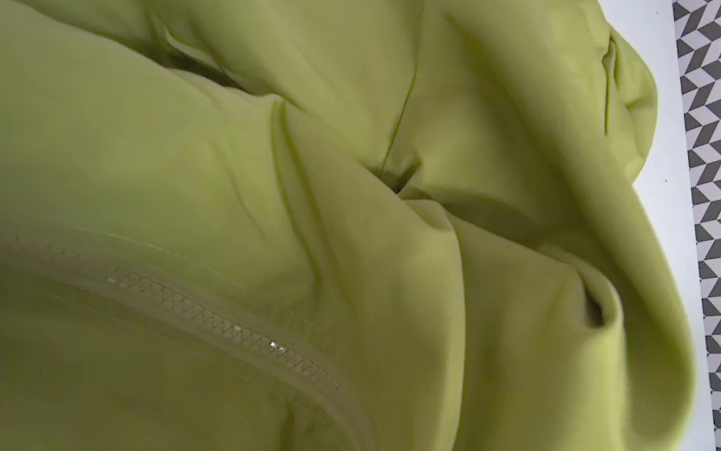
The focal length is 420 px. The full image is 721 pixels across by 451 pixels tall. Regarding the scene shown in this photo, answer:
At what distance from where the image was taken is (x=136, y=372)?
12.1cm

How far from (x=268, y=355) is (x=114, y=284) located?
0.047m

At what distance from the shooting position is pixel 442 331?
0.105 m

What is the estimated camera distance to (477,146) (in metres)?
0.164

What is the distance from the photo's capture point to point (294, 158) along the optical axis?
0.148 metres

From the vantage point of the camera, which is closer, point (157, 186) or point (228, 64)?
point (157, 186)

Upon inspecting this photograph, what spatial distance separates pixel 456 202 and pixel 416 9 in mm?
71

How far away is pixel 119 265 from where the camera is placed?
12.0 cm

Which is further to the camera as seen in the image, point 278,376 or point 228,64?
point 228,64

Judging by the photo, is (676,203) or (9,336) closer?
(9,336)

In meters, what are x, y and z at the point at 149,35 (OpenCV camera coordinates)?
(-0.068, -0.056, 0.155)

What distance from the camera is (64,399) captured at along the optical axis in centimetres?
11.2

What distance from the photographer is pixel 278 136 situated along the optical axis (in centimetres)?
15.0

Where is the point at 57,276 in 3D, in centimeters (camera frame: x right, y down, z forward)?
(-8.0, 1.4, 11.6)

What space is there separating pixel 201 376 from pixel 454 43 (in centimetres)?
14.1

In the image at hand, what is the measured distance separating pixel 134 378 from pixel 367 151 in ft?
0.357

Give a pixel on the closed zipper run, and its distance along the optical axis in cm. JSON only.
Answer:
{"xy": [199, 307], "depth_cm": 12.8}

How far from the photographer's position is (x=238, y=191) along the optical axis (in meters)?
0.141
